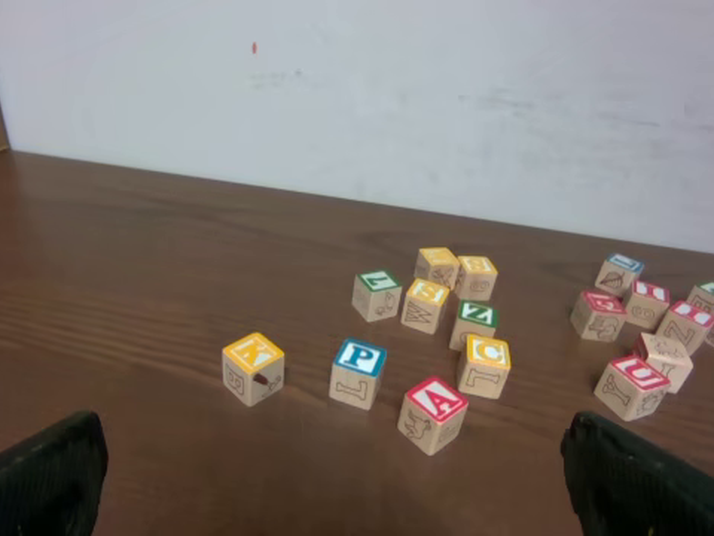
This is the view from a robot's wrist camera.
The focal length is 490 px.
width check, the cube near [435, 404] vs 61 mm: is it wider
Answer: no
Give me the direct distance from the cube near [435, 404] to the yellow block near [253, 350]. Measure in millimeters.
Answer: around 120 mm
